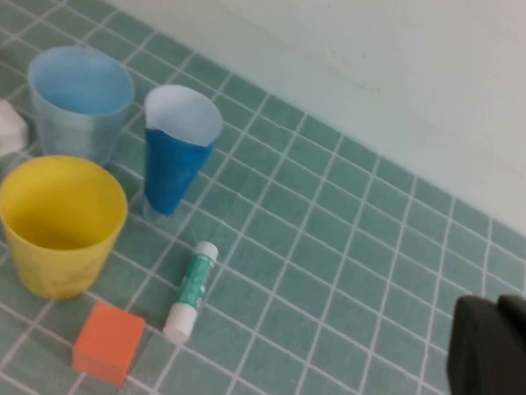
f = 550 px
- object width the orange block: 3.7cm
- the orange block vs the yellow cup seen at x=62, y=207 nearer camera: The orange block
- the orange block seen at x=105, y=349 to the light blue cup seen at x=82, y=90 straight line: 22.9cm
